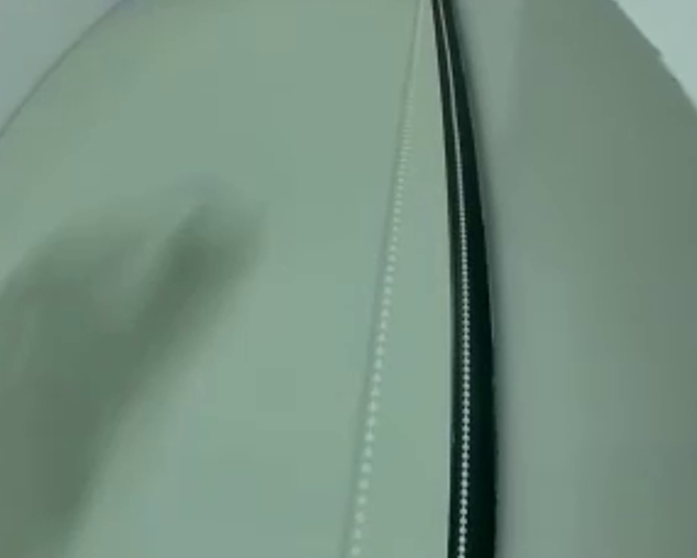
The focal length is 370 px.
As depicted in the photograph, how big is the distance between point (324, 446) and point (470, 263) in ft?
0.630

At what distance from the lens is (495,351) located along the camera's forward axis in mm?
270

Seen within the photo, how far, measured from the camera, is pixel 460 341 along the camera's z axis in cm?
27.2

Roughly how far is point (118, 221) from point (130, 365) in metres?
0.165

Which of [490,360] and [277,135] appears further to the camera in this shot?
[277,135]

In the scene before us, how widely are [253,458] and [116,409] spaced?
0.124 metres

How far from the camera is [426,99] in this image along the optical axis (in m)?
0.416

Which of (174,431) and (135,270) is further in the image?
(135,270)

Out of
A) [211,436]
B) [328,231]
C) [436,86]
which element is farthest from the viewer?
[436,86]

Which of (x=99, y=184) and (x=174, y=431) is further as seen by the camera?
(x=99, y=184)

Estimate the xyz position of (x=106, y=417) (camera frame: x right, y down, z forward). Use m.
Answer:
(-0.195, 0.097, 0.252)

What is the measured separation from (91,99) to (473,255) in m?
0.603

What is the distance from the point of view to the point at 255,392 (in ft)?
0.826

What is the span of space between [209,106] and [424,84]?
25.1 centimetres

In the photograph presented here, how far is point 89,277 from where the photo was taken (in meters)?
0.327

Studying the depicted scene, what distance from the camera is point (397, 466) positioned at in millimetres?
217

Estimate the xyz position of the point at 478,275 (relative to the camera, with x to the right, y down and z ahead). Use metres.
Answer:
(0.108, -0.006, 0.303)

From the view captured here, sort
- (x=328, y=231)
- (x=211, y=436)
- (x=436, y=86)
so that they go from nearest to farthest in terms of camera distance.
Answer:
1. (x=211, y=436)
2. (x=328, y=231)
3. (x=436, y=86)

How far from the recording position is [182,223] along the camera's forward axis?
0.345 meters

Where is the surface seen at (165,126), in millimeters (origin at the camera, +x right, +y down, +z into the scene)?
(-218, -193, 437)

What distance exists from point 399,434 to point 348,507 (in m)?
0.060

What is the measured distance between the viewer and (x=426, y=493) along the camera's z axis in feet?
0.676

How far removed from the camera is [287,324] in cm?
27.9
